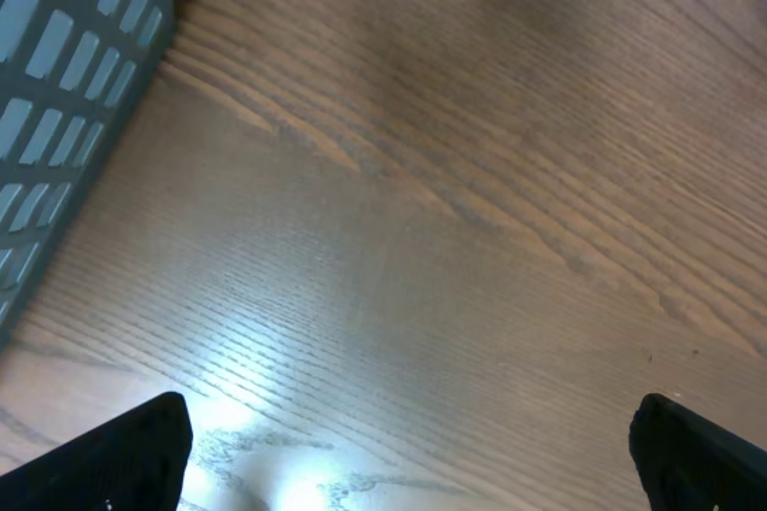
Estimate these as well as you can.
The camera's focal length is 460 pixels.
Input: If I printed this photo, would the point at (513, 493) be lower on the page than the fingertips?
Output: yes
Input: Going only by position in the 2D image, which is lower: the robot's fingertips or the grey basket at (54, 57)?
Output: the robot's fingertips
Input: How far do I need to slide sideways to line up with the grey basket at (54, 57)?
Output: 5.5 in to the left
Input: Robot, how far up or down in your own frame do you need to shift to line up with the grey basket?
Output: 2.5 in up
